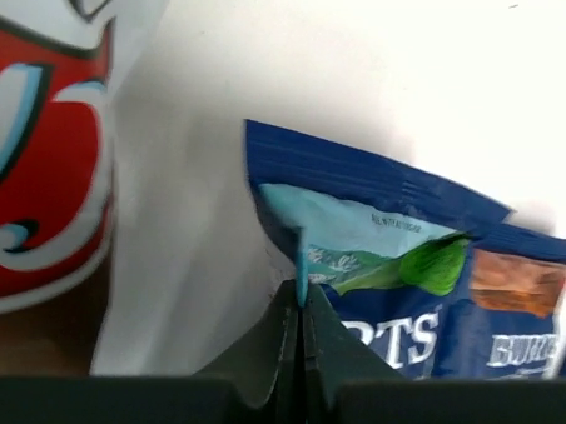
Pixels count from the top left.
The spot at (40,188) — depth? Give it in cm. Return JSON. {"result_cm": 8.5}
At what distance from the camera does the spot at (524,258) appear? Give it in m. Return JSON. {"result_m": 0.279}
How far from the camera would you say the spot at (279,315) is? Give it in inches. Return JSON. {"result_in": 4.4}
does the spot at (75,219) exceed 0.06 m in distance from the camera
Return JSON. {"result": true}
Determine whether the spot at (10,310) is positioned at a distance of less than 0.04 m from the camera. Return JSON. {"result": false}
